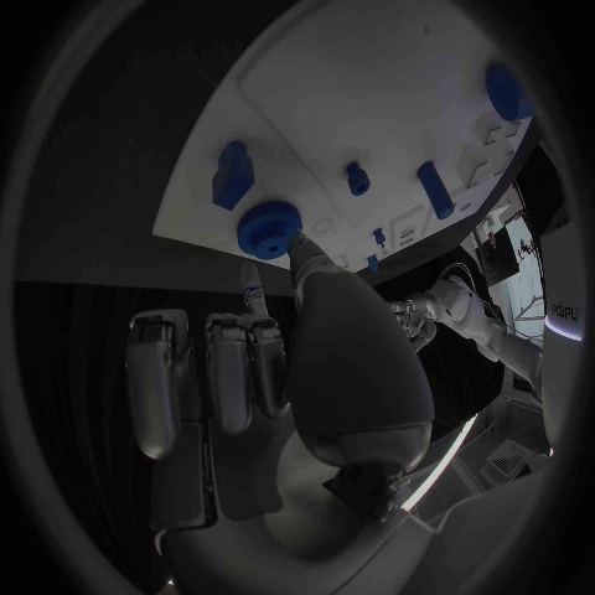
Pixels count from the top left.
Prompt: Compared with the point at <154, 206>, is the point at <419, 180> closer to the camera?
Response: No

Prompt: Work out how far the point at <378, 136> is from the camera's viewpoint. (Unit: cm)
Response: 7.3 centimeters

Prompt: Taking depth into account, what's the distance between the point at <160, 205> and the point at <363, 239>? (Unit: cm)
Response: 24.7 centimeters

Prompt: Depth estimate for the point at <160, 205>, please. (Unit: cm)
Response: 9.4 centimeters

